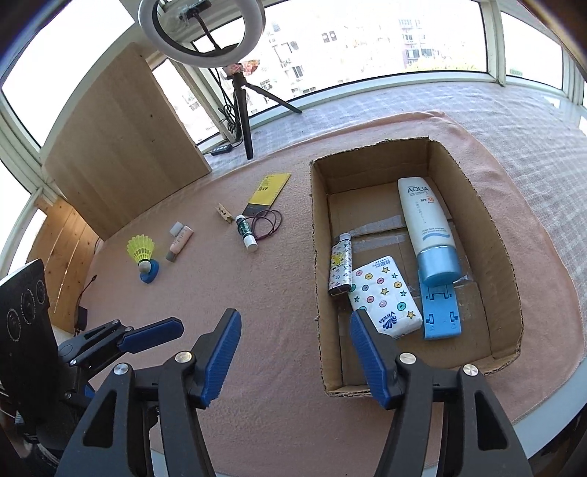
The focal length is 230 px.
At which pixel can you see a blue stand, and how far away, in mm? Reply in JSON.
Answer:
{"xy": [440, 312], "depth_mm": 174}

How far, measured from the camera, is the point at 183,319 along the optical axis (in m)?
0.304

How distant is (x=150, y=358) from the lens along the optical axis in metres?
0.291

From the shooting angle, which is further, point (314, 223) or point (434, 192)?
point (434, 192)

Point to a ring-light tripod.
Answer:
(242, 109)

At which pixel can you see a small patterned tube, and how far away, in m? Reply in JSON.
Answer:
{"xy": [341, 267], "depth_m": 0.214}

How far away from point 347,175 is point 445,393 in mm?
273

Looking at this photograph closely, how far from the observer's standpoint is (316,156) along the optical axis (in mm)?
376

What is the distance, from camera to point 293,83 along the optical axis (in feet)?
1.560

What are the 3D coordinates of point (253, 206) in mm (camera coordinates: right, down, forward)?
(-68, -81, 365)

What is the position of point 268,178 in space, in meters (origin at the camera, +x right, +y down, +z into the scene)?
(-0.047, -0.137, 0.387)

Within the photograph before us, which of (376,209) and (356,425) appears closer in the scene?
(356,425)

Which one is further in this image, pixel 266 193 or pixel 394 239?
pixel 266 193

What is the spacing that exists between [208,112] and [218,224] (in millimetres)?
339

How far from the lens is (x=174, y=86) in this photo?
408 millimetres

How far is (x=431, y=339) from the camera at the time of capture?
17.6cm

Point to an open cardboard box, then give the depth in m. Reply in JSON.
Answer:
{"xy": [320, 257], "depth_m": 0.210}

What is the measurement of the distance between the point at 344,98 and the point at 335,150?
0.829 ft

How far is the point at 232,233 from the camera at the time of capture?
13.84 inches

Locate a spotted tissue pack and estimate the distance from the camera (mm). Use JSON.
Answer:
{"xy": [385, 297], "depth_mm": 184}

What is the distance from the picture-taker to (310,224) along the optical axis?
0.994ft

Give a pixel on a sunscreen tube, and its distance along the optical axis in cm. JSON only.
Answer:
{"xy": [426, 219], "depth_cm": 20.3}

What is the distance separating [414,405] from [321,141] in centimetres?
43.2
